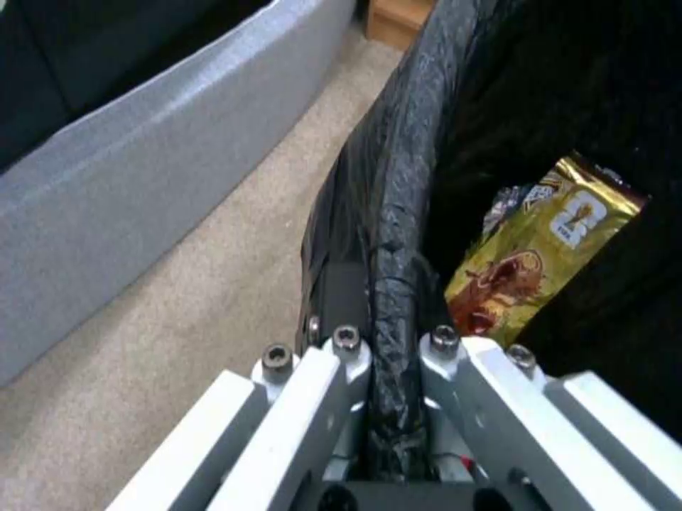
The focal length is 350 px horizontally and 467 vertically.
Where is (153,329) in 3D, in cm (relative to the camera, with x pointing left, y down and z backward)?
(25.5, 7.7, -46.6)

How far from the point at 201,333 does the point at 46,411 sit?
18.0 cm

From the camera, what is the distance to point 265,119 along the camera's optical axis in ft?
1.910

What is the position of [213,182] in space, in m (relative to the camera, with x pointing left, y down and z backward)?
(0.198, -0.083, -0.536)

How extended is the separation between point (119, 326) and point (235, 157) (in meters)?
0.247

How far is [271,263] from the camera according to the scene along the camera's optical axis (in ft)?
1.766

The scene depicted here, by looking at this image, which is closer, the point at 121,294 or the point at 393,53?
the point at 121,294

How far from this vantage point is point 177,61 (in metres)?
0.437

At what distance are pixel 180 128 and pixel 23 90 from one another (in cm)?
15.3

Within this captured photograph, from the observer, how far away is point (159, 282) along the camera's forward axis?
49.9 cm

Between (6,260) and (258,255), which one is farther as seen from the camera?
(258,255)

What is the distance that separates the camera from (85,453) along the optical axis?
389mm

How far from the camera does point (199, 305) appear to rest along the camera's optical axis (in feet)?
1.610

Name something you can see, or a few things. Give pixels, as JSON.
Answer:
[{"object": "gold-brown wrapper", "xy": [540, 256]}]

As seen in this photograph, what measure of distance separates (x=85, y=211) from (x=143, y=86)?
127 mm

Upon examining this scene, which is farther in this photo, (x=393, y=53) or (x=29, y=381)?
(x=393, y=53)

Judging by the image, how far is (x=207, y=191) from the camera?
535 mm

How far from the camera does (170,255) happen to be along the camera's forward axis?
522mm
